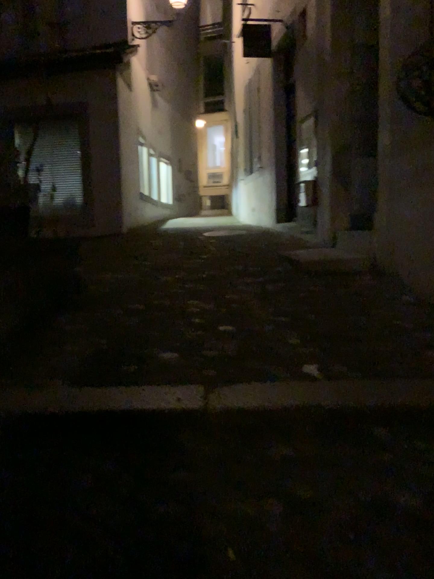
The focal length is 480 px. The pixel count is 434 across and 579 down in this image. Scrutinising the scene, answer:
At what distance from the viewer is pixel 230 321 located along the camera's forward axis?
3121 millimetres

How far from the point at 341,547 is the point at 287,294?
2380mm

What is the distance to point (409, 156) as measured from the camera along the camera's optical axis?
11.9 feet

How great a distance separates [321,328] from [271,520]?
5.31 feet

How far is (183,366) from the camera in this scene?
8.05ft

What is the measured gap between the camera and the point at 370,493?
1.64m

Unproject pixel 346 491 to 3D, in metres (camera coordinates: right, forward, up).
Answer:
(0.44, 1.65, -0.71)

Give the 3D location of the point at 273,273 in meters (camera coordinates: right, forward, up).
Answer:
(0.52, 4.31, 0.08)

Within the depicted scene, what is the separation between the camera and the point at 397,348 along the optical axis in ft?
8.81

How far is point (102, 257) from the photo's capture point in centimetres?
485

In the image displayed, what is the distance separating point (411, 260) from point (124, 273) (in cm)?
238

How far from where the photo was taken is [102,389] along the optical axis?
2.20m

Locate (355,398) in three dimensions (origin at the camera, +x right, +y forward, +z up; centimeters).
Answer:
(62, 214, -51)

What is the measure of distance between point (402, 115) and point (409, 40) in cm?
54

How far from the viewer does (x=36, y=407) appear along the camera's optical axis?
2.05m

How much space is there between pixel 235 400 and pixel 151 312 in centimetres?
132

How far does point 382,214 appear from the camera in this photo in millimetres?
4141
